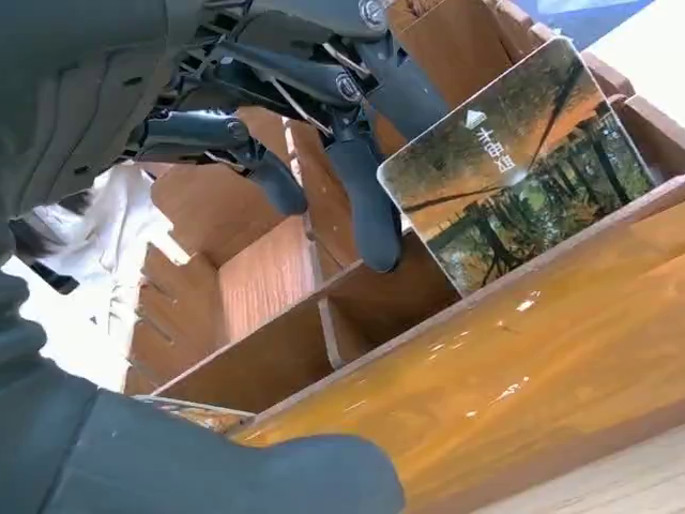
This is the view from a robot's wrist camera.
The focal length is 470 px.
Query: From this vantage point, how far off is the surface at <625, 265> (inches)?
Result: 3.9
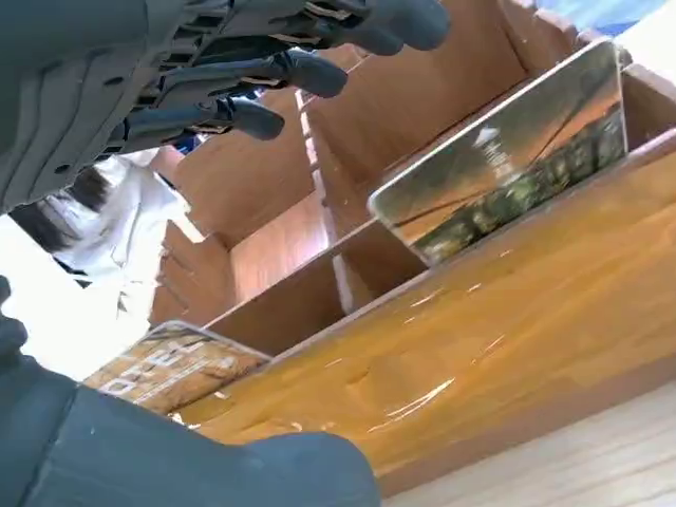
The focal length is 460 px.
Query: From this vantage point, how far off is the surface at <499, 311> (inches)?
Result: 4.8
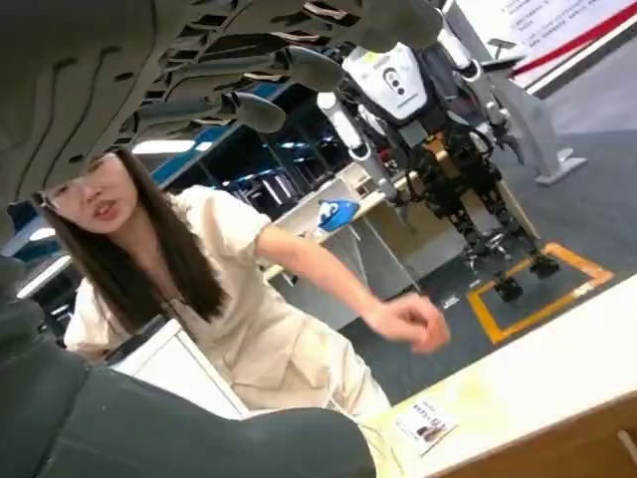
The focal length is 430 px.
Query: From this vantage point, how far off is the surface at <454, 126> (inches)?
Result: 86.5
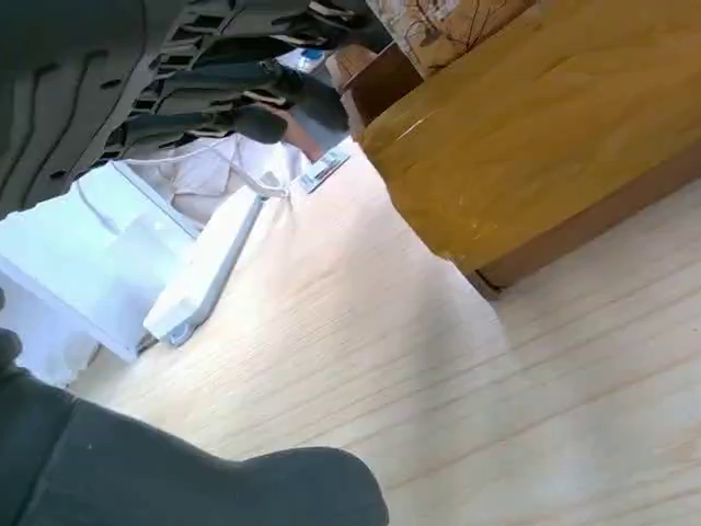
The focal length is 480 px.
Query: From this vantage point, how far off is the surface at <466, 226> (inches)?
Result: 5.6
